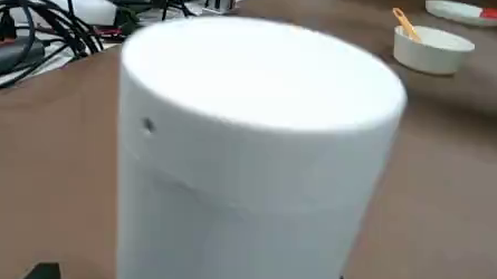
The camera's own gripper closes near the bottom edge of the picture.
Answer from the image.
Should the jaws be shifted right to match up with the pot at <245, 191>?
yes
